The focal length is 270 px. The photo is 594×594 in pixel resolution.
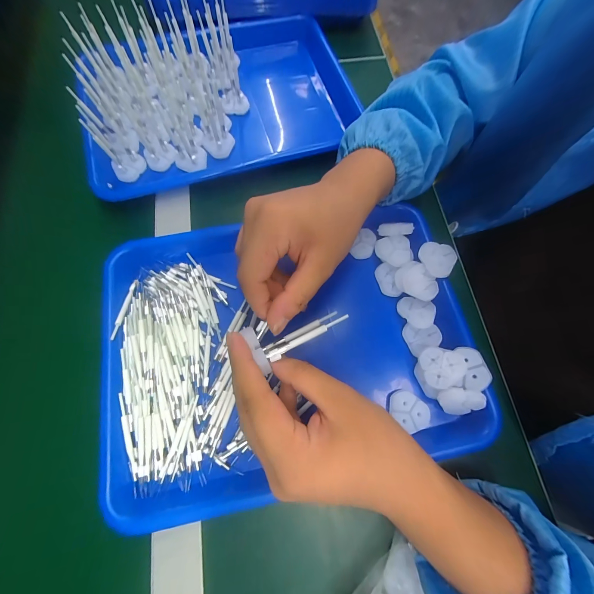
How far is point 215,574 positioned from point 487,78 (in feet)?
1.649

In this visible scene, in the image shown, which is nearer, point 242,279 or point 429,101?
point 242,279

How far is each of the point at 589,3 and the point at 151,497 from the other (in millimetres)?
480

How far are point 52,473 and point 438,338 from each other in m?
0.896

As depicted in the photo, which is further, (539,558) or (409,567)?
(409,567)

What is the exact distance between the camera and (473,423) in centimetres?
23.8

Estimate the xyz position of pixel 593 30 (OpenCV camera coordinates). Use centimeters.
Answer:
(20.4, -18.3, 18.9)

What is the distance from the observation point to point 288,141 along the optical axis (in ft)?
1.196

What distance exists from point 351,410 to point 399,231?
194 mm

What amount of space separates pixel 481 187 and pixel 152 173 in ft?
1.269

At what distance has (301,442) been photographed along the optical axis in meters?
0.155

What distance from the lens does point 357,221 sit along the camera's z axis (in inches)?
8.61

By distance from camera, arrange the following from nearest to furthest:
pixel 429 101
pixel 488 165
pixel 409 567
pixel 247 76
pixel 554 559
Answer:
pixel 554 559, pixel 409 567, pixel 429 101, pixel 488 165, pixel 247 76

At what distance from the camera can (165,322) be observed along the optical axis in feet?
0.843

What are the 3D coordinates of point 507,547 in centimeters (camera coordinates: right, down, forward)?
(13.0, 15.4, 16.9)

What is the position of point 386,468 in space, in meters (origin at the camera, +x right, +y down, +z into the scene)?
(0.052, 0.099, 0.159)

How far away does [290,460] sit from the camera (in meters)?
0.152

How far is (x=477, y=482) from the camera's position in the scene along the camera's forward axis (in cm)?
21.4

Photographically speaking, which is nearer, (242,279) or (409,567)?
(242,279)

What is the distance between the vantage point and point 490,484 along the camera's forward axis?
206mm

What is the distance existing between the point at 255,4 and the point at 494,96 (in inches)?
13.56

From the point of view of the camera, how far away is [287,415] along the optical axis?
0.161 m

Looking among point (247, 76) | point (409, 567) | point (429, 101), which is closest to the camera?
point (409, 567)
